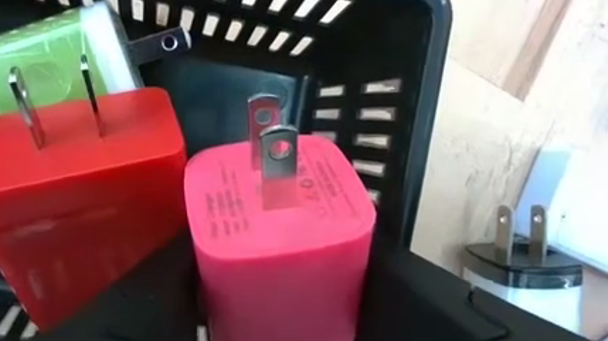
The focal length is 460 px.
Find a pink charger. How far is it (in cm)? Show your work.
Pixel: (278, 203)
Opposite edges: (196, 246), (374, 213)
Apparent size = √((374 - 196)² + (246 - 213)²) = 181 px
Physical size ≈ 3.1 cm
Distance from the camera = focal length × physical size / apparent size = 460 × 3.1 / 181 = 7.9 cm
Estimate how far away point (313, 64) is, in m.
0.146
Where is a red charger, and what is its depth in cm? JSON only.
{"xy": [70, 197], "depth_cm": 9.2}
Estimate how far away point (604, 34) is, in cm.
17.0
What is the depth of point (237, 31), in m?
0.133
